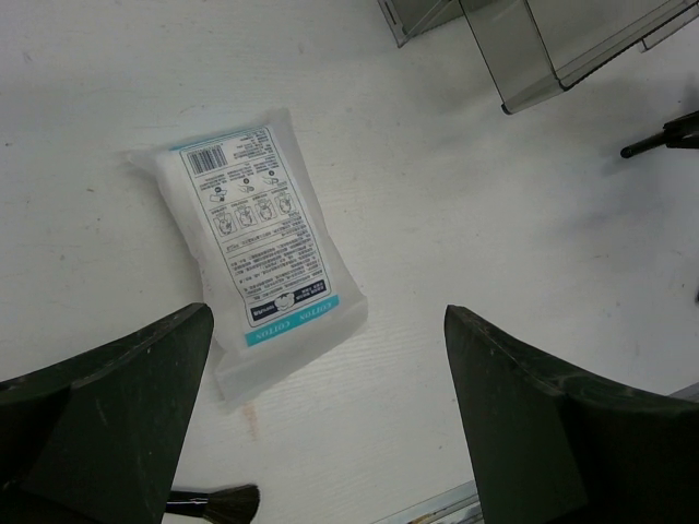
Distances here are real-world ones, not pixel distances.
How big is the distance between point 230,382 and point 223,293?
0.059 metres

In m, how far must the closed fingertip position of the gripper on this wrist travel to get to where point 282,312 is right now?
0.108

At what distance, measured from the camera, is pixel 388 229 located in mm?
326

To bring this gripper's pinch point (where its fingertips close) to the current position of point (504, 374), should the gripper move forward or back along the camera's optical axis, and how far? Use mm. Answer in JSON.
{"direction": "back", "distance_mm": 55}

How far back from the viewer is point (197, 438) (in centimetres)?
27.3

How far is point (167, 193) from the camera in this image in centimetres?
24.1

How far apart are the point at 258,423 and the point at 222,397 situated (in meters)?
0.030

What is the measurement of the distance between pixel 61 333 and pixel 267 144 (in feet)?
0.537

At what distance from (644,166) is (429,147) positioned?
255 mm

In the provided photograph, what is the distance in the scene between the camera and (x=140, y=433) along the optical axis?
10.1cm

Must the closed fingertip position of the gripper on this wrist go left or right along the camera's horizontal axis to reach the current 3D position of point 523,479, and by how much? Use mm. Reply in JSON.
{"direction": "right", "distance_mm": 42}

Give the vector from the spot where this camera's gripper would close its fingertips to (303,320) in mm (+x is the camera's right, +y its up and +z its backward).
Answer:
(-18, -16, -112)

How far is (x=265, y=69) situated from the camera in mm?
295

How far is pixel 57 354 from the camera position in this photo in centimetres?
24.7

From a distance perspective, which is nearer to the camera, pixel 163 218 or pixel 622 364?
pixel 163 218

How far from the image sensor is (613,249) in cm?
41.2

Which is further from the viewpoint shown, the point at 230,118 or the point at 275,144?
the point at 230,118

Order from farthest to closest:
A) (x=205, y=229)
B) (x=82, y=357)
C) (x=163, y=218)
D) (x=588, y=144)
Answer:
(x=588, y=144) → (x=163, y=218) → (x=205, y=229) → (x=82, y=357)

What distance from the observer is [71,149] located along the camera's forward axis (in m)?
0.252

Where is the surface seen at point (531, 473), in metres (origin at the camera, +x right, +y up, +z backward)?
(0.036, -0.040, -0.081)

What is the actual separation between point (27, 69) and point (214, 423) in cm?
23.9

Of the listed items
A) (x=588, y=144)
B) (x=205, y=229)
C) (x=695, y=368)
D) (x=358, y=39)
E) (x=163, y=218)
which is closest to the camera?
(x=205, y=229)

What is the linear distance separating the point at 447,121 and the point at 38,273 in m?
0.305

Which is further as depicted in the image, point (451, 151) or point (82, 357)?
point (451, 151)

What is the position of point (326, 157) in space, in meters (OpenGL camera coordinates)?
(-0.011, 0.078, -0.309)

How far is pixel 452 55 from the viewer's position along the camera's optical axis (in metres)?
0.350

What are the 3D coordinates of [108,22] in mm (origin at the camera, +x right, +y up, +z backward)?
(-143, 150, -260)
